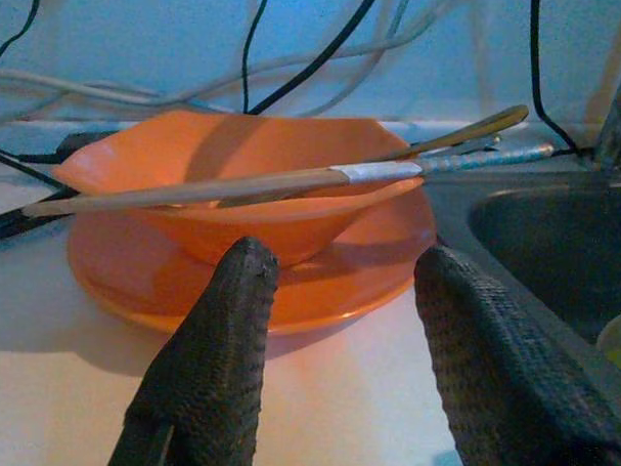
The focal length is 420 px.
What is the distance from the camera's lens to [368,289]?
0.200 meters

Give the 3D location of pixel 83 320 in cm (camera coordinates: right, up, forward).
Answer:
(-10.6, -4.0, 19.0)

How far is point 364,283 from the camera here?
0.206 m

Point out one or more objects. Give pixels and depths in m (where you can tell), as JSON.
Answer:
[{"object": "orange bowl", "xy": [255, 224]}, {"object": "orange plate", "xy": [315, 283], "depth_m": 0.209}, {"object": "spoon", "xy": [471, 129], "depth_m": 0.210}]

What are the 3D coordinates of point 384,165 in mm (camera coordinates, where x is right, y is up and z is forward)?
(31, 28, 173)

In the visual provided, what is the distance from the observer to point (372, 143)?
27.5 cm

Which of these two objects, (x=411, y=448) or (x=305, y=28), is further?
(x=305, y=28)

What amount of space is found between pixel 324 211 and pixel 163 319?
0.079m

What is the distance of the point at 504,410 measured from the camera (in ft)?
0.196

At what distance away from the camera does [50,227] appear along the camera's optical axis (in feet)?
0.881

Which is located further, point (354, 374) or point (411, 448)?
point (354, 374)

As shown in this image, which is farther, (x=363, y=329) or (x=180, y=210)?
(x=363, y=329)

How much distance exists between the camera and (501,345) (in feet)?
0.211

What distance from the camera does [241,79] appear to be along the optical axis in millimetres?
375

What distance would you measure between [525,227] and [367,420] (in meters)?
0.314

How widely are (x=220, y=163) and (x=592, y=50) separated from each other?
398mm

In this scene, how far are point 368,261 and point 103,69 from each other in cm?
30.0

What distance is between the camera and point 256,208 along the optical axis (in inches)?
6.15
